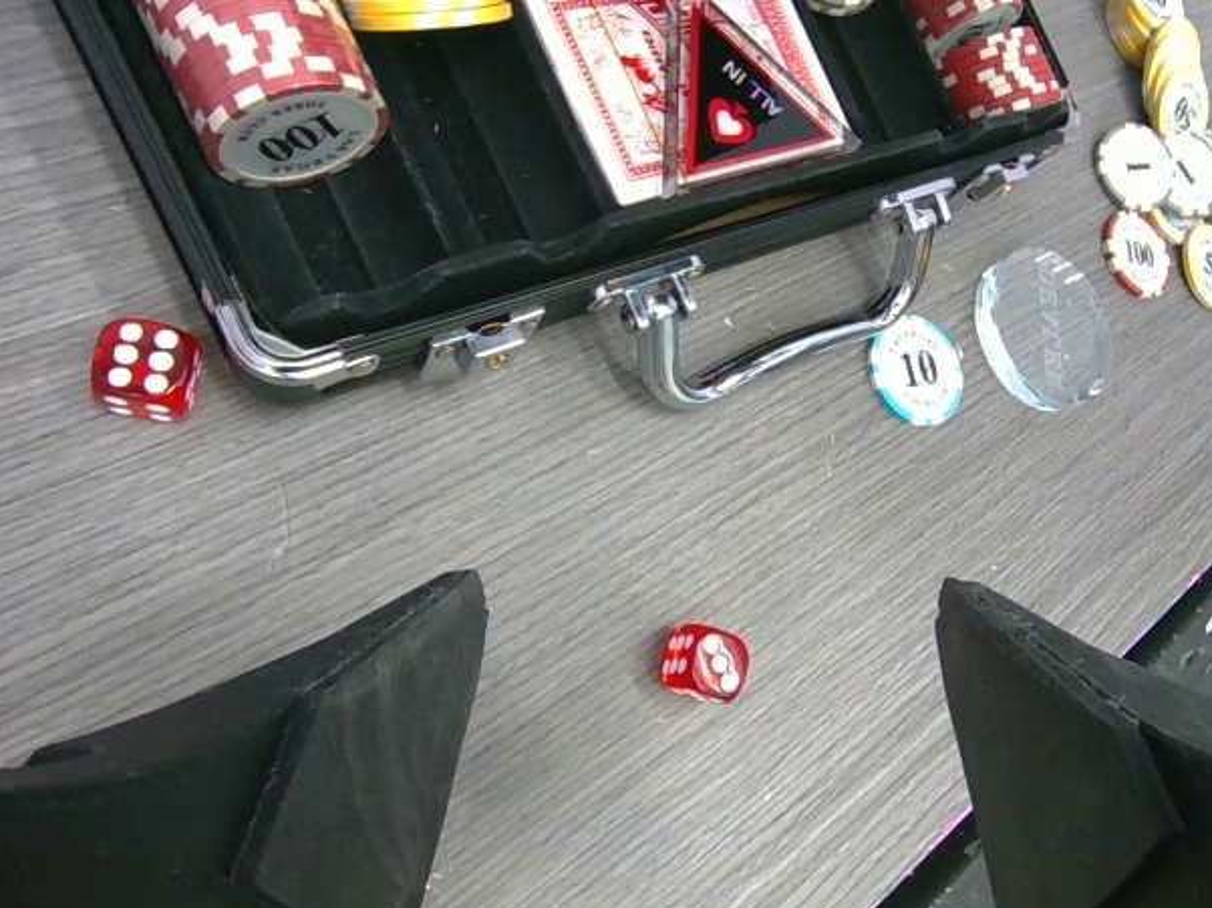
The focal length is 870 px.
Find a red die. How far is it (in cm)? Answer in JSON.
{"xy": [143, 351], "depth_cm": 18.1}
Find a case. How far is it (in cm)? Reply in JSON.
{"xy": [305, 276], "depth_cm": 20.6}
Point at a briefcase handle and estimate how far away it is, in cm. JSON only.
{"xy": [655, 296], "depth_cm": 22.5}
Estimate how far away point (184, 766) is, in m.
0.07
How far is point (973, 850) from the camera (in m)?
0.27
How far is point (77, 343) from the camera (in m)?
0.19
